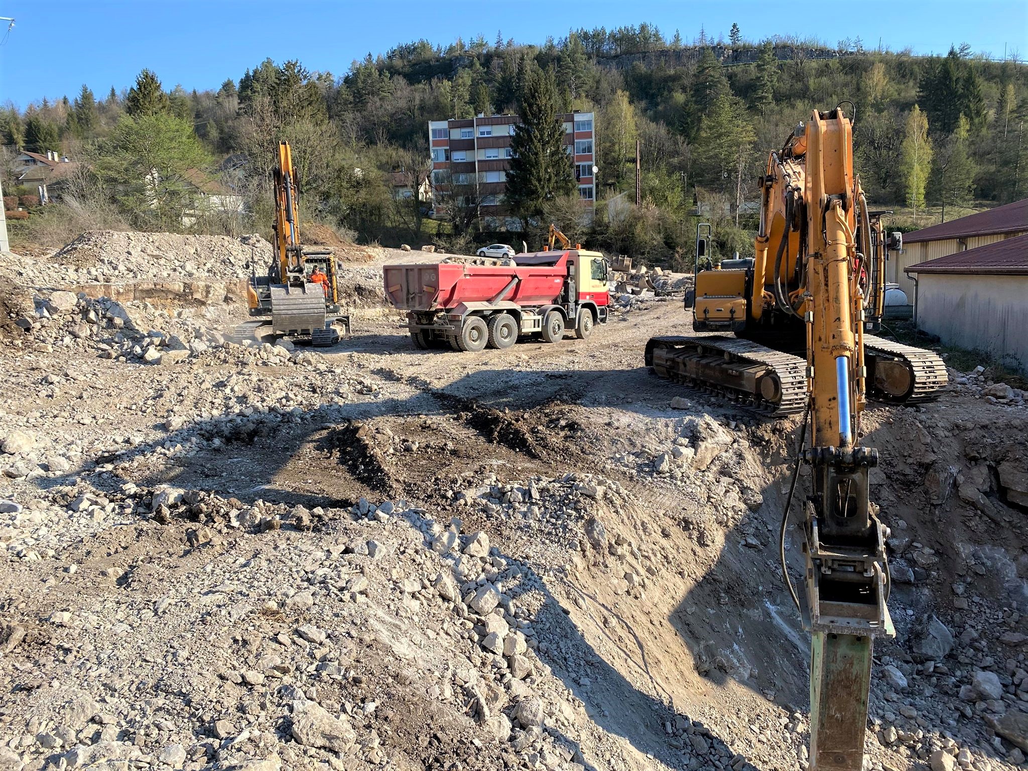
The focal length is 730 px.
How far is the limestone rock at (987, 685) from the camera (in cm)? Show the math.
Endpoints: (971, 685), (1002, 685)
Real span ≈ 30.2 cm
Apparent span = 1002 − 971 = 31 px
Depth = focal length × real span / apparent span = 730 × 30.2 / 31 = 711.2 cm
